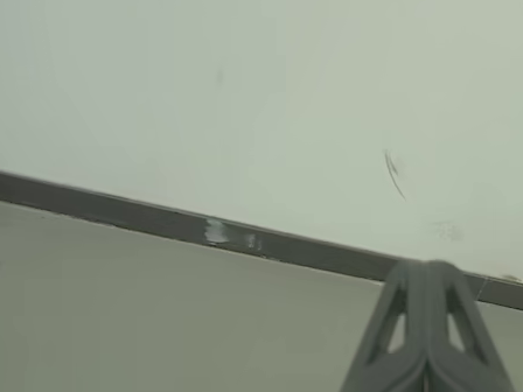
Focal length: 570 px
(1) Compared with the spot at pixel (199,384), is the spot at pixel (166,240) farther from the camera? (Y/N)
Solution: Y
(2) Depth estimate for the spot at pixel (50,315), please.
Solution: 649 millimetres
(3) Depth to the spot at pixel (415,247), please.
Solution: 697 millimetres
(4) Calculate the distance from the spot at pixel (199,384) to the spot at pixel (50,315).
Solution: 169 millimetres
(5) Tell me how far into the scene the spot at pixel (13,244) sits, measured from the camera.
Solution: 718 millimetres
(6) Depth estimate for the spot at pixel (20,316), please.
Solution: 645 millimetres
(7) If I'm looking through this camera, how far away is the spot at pixel (314,178)?
Solution: 673 millimetres
